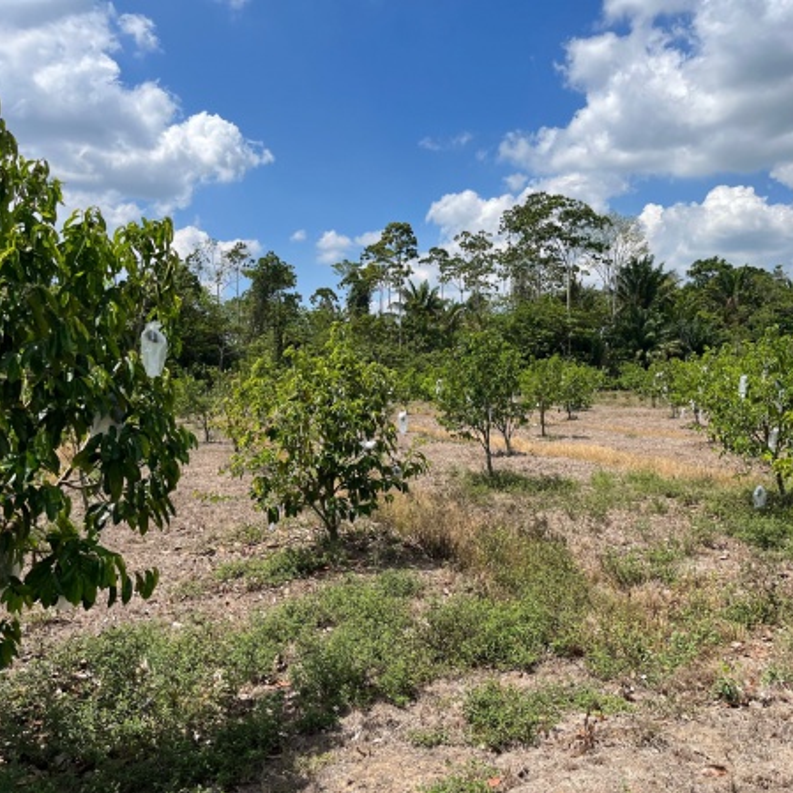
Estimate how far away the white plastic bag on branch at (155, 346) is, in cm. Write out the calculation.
Edges: (154, 321), (154, 378)
True size ≈ 24.7 cm
Size in the image = 378 - 321 = 57 px
Focal length ≈ 670 px
Depth = focal length × true size / size in the image = 670 × 24.7 / 57 = 290.3 cm
